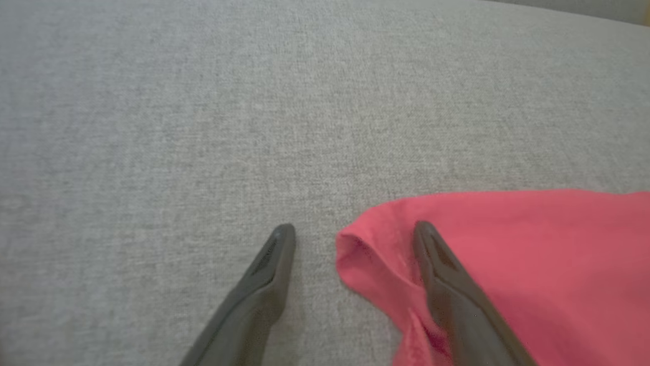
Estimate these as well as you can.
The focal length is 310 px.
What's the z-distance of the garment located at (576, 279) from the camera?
Approximately 9 cm.
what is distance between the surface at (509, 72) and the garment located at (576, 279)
It's about 12 cm.
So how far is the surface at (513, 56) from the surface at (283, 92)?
Estimated: 13 cm.
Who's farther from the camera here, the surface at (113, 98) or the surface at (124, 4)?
The surface at (124, 4) is more distant.
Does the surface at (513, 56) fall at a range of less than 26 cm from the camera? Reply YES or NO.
YES
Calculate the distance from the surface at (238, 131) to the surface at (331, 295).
Approximately 7 cm.
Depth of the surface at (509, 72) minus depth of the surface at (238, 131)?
by 3 cm
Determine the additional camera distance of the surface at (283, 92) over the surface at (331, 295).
It's 4 cm farther away.
